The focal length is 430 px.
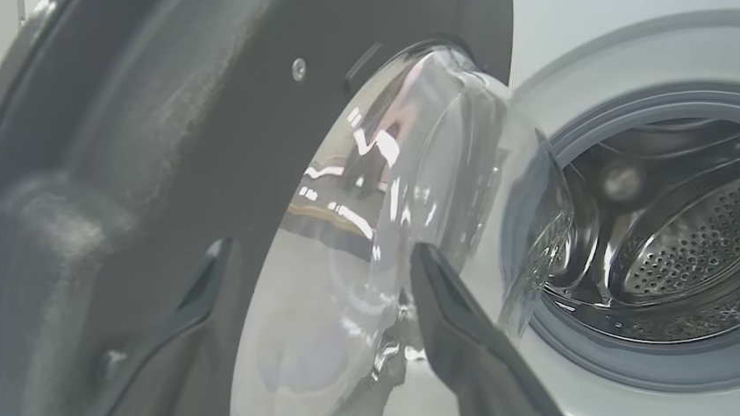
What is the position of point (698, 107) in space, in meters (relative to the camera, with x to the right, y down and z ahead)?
(0.304, -0.094, 0.420)

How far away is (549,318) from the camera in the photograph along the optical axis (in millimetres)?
526

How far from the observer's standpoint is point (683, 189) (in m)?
0.745

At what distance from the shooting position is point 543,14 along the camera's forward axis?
1.410 feet

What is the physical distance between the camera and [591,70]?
442 millimetres

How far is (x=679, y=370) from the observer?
505mm

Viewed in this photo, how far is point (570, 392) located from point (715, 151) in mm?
455

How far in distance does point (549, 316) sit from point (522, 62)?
0.290 metres

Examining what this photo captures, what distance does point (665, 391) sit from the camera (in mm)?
515

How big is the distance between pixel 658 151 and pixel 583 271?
0.852 feet

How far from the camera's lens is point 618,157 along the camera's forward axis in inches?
29.92

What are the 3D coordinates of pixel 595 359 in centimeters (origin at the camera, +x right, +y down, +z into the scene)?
(26.3, 17.9, 52.9)

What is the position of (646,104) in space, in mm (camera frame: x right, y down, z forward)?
(264, -99, 434)

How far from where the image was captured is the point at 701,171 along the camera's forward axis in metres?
0.725

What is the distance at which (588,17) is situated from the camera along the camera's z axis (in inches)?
16.38
